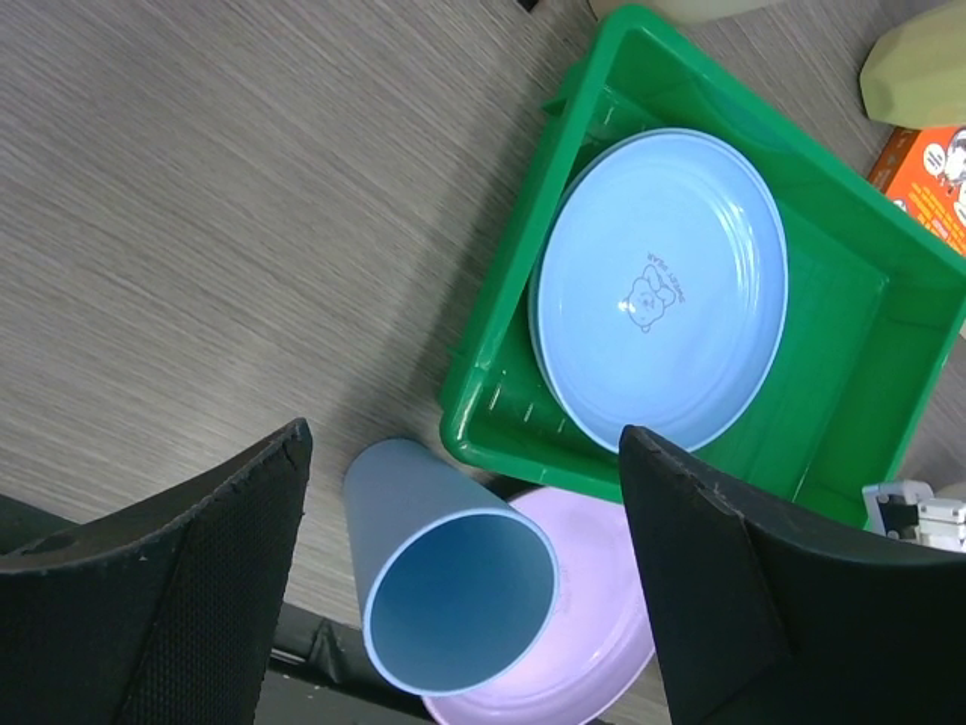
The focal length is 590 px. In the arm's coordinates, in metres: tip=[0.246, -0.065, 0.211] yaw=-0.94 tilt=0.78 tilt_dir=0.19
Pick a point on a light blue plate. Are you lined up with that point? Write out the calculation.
Light blue plate: pixel (658, 286)
Spot straight below the gripper: (331, 337)
Gap right in the picture ≈ 0.212 m
Gap up in the picture ≈ 0.024 m
Picture right, in the arm's axes = (cos(yaw), sin(yaw)) = (cos(-0.94), sin(-0.94)) = (0.590, -0.808)
Picture up, in the arm's axes = (-sin(yaw), cos(yaw)) = (0.808, 0.590)
Move = gap right * picture right + gap up * picture up = 0.212 * (0.590, -0.808) + 0.024 * (0.808, 0.590) = (0.144, -0.157) m
Target = tip + move = (0.246, -0.065) + (0.144, -0.157) = (0.390, -0.222) m
Distance to move = sqrt(0.144^2 + (-0.157)^2) = 0.213 m
Lined up (within 0.02 m)? 0.213 >= 0.02, so no
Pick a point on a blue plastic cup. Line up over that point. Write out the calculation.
Blue plastic cup: pixel (455, 570)
Spot straight below the gripper: (331, 337)
Gap right in the picture ≈ 0.048 m
Gap up in the picture ≈ -0.118 m
Picture right, in the arm's axes = (cos(yaw), sin(yaw)) = (cos(-0.94), sin(-0.94)) = (0.590, -0.808)
Picture up, in the arm's axes = (-sin(yaw), cos(yaw)) = (0.808, 0.590)
Move = gap right * picture right + gap up * picture up = 0.048 * (0.590, -0.808) + (-0.118) * (0.808, 0.590) = (-0.067, -0.108) m
Target = tip + move = (0.246, -0.065) + (-0.067, -0.108) = (0.179, -0.173) m
Distance to move = sqrt((-0.067)^2 + (-0.108)^2) = 0.127 m
Lined up before the move (within 0.02 m)? 0.127 >= 0.02, so no
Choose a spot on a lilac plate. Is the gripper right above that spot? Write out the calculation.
Lilac plate: pixel (595, 648)
Spot straight below the gripper: (331, 337)
Gap right in the picture ≈ 0.184 m
Gap up in the picture ≈ -0.247 m
Picture right, in the arm's axes = (cos(yaw), sin(yaw)) = (cos(-0.94), sin(-0.94)) = (0.590, -0.808)
Picture up, in the arm's axes = (-sin(yaw), cos(yaw)) = (0.808, 0.590)
Move = gap right * picture right + gap up * picture up = 0.184 * (0.590, -0.808) + (-0.247) * (0.808, 0.590) = (-0.091, -0.294) m
Target = tip + move = (0.246, -0.065) + (-0.091, -0.294) = (0.155, -0.359) m
Distance to move = sqrt((-0.091)^2 + (-0.294)^2) = 0.308 m
Lined up (within 0.02 m)? 0.308 >= 0.02, so no
